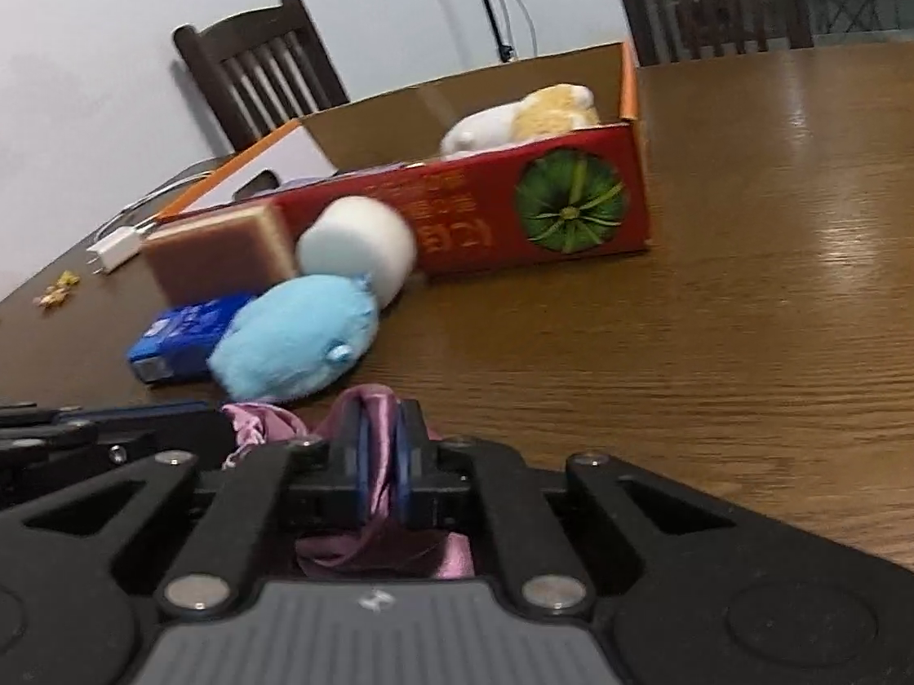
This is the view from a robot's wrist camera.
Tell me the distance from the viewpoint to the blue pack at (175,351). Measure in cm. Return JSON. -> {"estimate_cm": 33.1}
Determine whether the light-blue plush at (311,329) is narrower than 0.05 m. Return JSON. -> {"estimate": false}
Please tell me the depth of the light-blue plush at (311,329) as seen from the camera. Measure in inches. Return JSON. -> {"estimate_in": 11.1}
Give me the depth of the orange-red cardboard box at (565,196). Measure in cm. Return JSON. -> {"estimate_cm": 29.1}
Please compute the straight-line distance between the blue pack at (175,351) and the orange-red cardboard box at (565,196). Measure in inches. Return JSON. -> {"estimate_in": 9.0}
